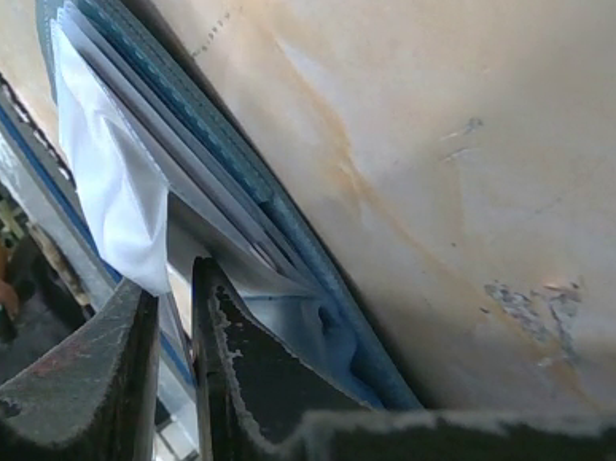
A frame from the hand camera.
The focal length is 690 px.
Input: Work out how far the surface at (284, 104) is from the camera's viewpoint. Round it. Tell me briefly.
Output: The surface at (284, 104) sits 9 cm from the camera.
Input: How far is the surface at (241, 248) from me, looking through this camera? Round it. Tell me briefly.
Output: The surface at (241, 248) appears at a camera distance of 11 cm.
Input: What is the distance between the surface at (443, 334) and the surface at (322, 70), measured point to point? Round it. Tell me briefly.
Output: The distance separating the surface at (443, 334) and the surface at (322, 70) is roughly 4 cm.
